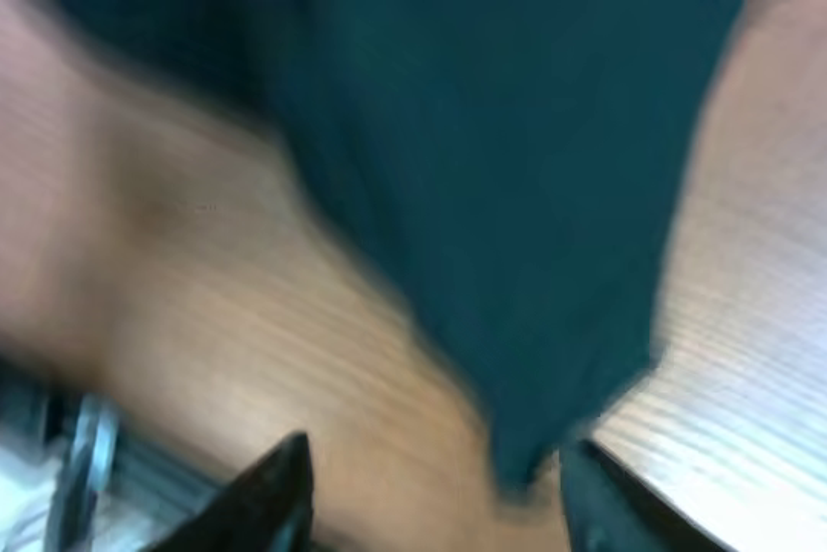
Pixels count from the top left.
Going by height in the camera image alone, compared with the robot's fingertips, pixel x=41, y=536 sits lower.
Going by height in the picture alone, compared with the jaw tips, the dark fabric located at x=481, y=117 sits higher.
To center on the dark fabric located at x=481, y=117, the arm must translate right.
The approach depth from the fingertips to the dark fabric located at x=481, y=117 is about 158 mm.
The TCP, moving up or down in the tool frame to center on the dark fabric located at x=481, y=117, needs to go 43 mm up.
